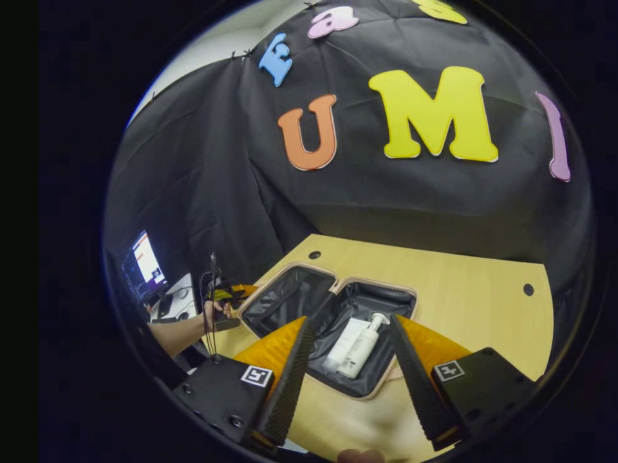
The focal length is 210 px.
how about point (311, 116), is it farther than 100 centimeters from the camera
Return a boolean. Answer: False
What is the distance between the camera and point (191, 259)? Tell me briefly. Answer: Maybe 112.4 centimeters.
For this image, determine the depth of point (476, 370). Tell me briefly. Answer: About 4.5 centimeters from the camera.
